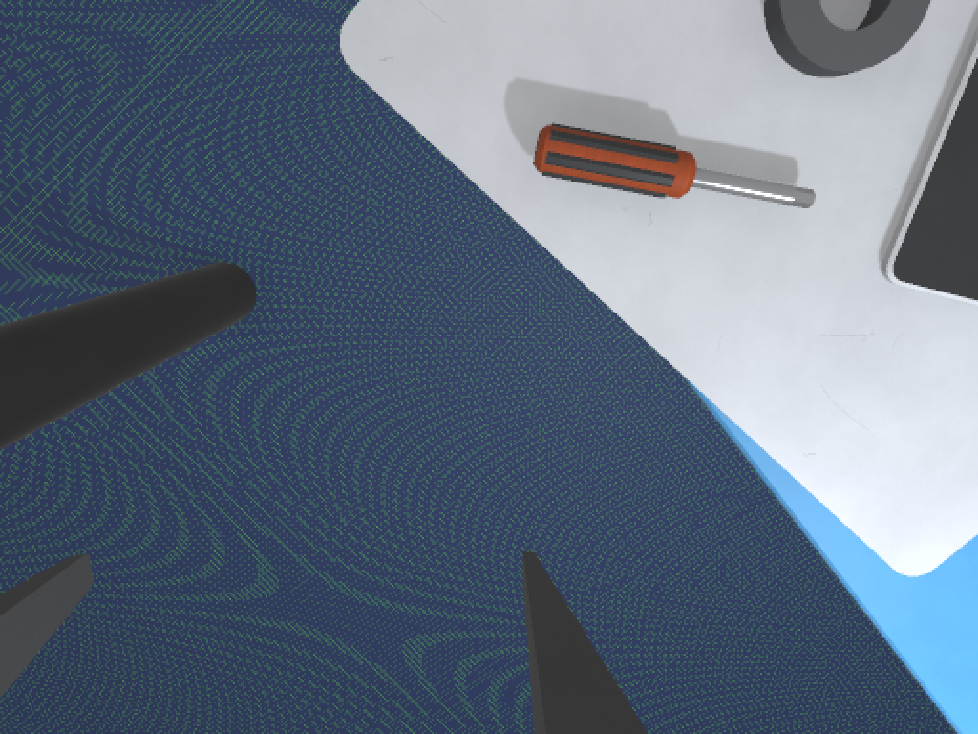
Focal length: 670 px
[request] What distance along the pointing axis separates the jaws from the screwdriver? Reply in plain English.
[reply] Still 21.6 cm.
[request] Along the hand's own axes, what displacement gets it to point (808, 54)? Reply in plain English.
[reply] I'd say 17.7 cm right, 12.3 cm up and 21.8 cm forward.
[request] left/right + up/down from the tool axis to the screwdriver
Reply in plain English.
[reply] The offset is 10.7 cm right and 7.5 cm up.
